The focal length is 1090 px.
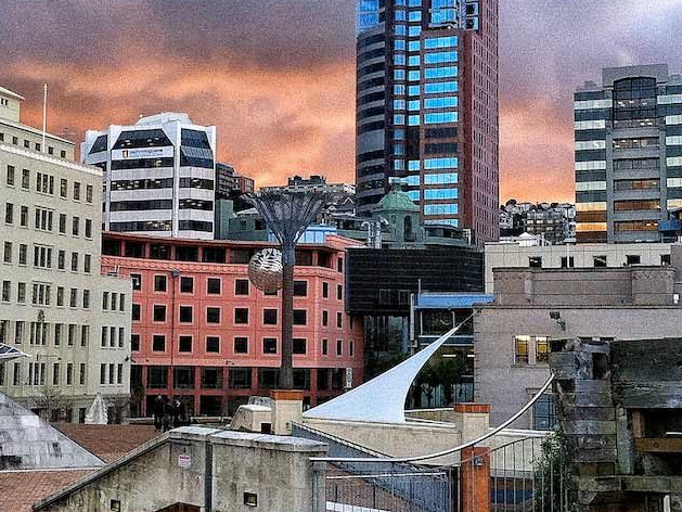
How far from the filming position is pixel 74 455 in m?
25.4

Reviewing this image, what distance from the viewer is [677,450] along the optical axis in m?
11.3

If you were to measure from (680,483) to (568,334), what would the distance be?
33178 millimetres

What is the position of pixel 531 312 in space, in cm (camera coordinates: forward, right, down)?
(4440, 748, 226)

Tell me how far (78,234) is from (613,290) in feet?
121

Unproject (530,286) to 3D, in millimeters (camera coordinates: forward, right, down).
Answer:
(51324, 8599, 1417)

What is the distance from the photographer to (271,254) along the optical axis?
55.8 meters

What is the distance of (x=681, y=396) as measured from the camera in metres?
11.3

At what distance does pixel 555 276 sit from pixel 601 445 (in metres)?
41.1

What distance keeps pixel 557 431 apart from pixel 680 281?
57.3 metres

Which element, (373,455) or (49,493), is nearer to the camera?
(49,493)

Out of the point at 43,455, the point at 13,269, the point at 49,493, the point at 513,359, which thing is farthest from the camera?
the point at 13,269

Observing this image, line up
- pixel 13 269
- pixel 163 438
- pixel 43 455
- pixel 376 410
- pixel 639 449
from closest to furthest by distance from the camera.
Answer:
pixel 639 449
pixel 163 438
pixel 43 455
pixel 376 410
pixel 13 269

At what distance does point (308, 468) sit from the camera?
39.2ft

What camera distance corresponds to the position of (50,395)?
66188 mm

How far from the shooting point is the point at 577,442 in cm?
1165

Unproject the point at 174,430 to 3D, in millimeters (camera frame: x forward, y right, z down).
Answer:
(14264, -2201, 2299)

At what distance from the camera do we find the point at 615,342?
1187 cm

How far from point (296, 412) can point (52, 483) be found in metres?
12.0

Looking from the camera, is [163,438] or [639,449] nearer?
[639,449]

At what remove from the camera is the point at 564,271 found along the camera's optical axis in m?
51.9

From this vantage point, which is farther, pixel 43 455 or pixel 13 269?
pixel 13 269

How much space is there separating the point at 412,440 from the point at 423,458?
2081 cm
